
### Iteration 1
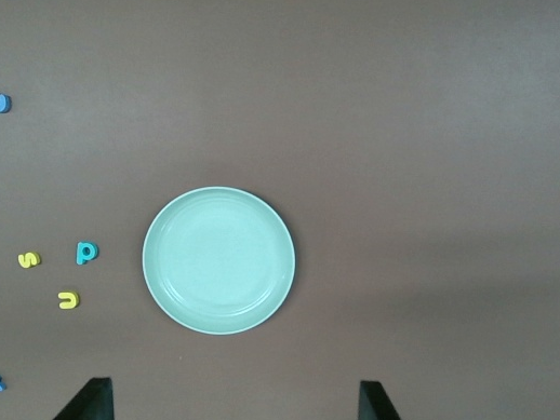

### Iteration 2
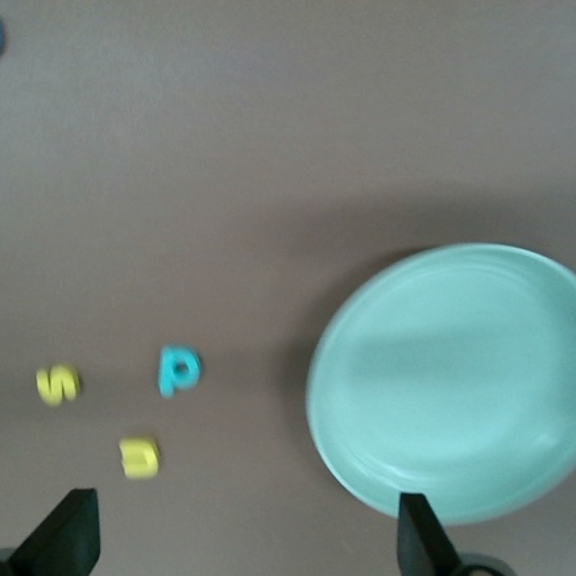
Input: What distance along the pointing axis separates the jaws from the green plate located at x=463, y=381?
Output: 18.3 cm
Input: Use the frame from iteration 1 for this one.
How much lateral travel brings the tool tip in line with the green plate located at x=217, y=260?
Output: left by 5.2 cm
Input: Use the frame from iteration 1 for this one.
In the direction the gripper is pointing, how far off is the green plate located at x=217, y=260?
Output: 40.3 cm
